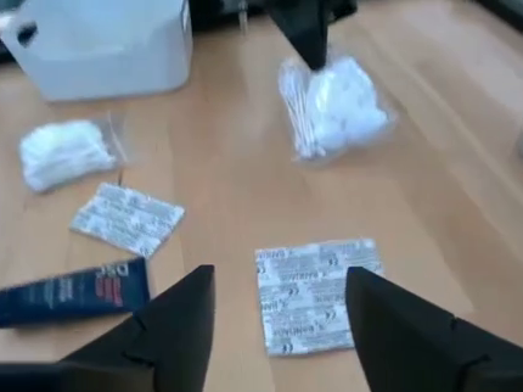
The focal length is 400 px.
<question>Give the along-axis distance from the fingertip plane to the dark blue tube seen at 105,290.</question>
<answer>about 5.9 in</answer>
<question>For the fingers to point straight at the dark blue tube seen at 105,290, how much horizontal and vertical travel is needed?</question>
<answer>left: 4.4 in; down: 3.6 in</answer>
